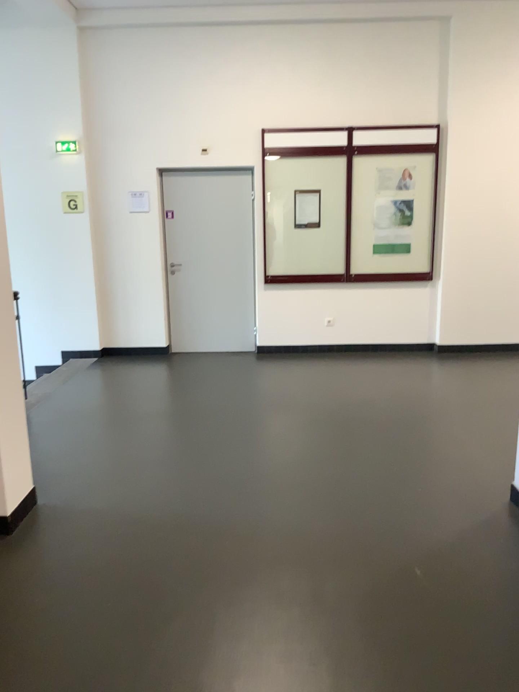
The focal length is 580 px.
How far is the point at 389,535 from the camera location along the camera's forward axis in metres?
2.69

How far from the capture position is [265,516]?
2.88 meters

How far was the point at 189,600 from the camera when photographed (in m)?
2.25

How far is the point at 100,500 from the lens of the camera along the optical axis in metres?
3.06

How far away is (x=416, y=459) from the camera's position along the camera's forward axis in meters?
3.55

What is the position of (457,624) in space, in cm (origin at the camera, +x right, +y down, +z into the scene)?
(71, 102, 210)

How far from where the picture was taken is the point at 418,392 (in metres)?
4.89

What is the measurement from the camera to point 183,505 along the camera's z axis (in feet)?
9.85

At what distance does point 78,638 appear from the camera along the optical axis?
2.06 metres

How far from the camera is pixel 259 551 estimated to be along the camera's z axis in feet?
8.44

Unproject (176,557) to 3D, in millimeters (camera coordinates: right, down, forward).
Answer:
(-374, 937, 2543)

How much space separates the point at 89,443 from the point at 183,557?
1549mm

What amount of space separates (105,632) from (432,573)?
132 cm

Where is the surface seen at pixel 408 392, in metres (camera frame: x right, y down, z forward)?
(1.25, 0.41, 4.89)

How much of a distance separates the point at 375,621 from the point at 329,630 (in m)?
0.18

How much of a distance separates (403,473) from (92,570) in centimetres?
180
